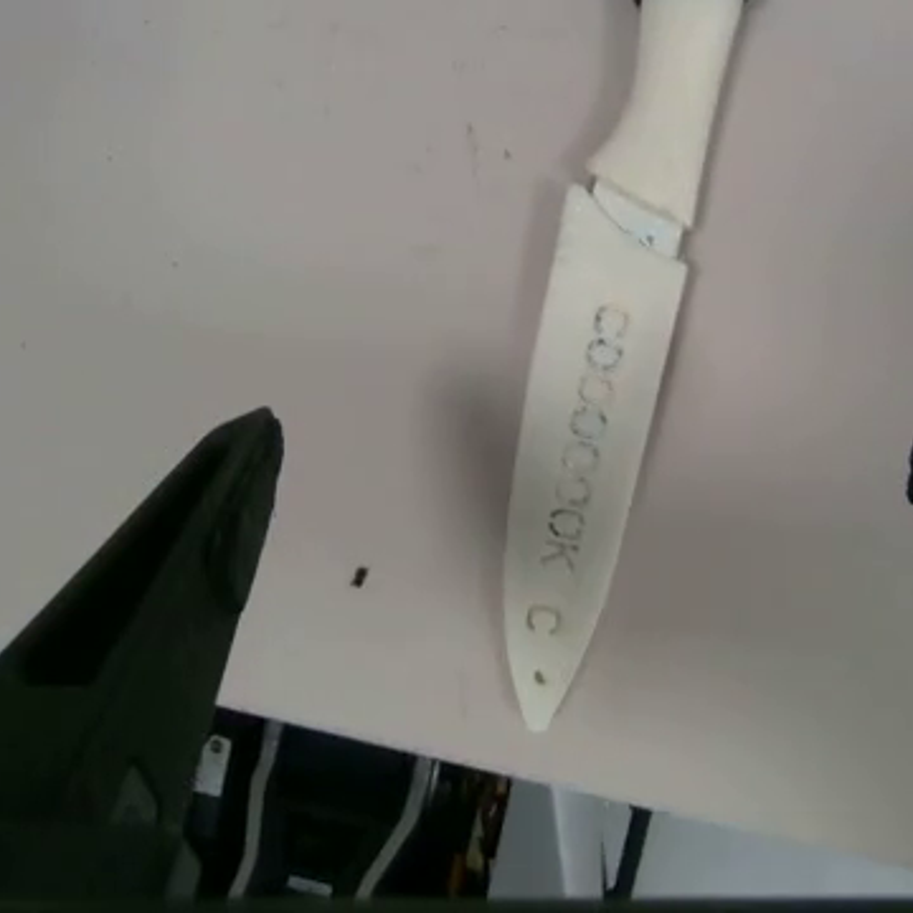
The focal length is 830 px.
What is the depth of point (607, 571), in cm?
17.2
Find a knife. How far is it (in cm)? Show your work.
Pixel: (617, 275)
Endpoints: (535, 344), (659, 369)
Apparent size = sqrt((659 - 535)^2 + (369 - 344)^2) = 126 px
Real size: about 2.6 cm
Distance from the camera = focal length * real size / apparent size = 830 * 2.6 / 126 = 17.1 cm
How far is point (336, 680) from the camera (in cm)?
17.8
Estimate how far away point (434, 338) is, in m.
0.170
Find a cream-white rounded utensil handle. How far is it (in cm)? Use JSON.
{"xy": [653, 155], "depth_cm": 16.2}
